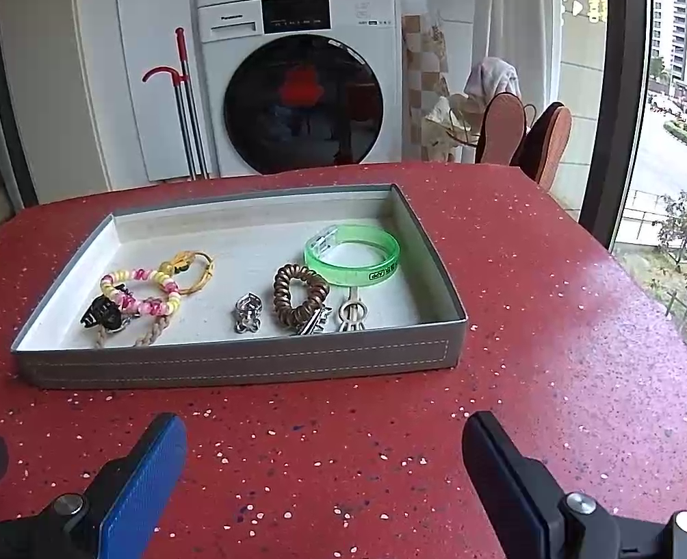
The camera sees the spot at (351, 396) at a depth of 23 centimetres.
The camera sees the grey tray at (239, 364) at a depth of 22 centimetres.
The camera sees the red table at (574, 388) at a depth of 22 centimetres.
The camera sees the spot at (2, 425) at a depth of 20 centimetres.
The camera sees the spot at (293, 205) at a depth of 40 centimetres.
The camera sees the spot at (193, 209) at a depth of 39 centimetres.
